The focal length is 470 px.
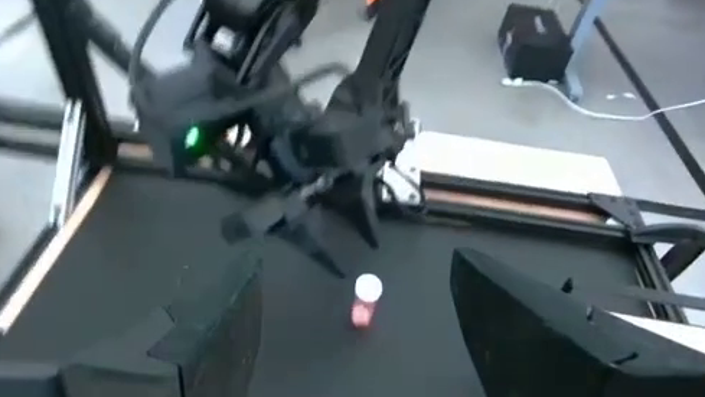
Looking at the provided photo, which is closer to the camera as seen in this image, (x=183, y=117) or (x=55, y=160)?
(x=183, y=117)

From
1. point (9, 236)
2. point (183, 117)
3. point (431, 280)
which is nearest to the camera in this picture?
point (183, 117)

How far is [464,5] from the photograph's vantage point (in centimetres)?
328.5

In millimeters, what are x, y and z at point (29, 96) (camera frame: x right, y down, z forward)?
(-1513, -479, 2041)

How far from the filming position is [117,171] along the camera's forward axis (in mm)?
626

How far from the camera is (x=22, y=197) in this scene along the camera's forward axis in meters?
1.660

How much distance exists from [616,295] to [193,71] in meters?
0.535

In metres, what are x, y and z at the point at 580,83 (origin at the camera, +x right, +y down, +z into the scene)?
(1.254, -0.640, 2.676)

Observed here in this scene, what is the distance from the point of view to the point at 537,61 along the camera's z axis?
256.0 cm

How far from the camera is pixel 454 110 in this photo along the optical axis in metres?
2.342

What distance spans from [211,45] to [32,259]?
14.26 inches

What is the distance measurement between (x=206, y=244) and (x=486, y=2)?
335.1 centimetres

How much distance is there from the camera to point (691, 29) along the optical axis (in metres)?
3.337

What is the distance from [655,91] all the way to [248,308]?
3.151 meters

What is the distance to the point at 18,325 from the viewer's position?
1.501 ft

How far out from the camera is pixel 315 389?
0.458 meters

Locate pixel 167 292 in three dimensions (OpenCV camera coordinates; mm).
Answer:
(-206, 105, 508)

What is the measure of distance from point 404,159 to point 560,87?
2281 mm

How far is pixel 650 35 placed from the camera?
3.219m

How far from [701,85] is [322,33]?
2175 mm

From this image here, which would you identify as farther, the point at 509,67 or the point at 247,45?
the point at 509,67

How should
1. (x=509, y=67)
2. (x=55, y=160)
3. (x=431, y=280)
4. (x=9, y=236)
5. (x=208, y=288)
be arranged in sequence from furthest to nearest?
(x=509, y=67)
(x=9, y=236)
(x=55, y=160)
(x=431, y=280)
(x=208, y=288)

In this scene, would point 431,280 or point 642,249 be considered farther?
point 642,249
